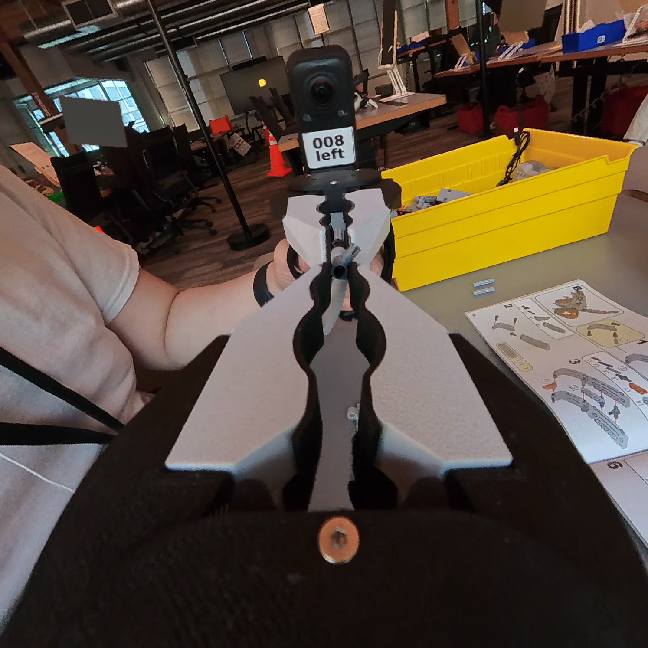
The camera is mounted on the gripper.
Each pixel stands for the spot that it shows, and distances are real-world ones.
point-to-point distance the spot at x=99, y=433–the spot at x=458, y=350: 13 inches
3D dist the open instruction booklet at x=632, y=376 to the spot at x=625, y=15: 108 inches
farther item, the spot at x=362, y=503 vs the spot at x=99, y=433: The spot at x=99, y=433
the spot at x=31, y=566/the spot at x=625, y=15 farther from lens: The spot at x=625, y=15
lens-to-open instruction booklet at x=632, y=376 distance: 9 inches
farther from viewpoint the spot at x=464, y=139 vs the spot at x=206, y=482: The spot at x=464, y=139
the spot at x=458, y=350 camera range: 3 inches
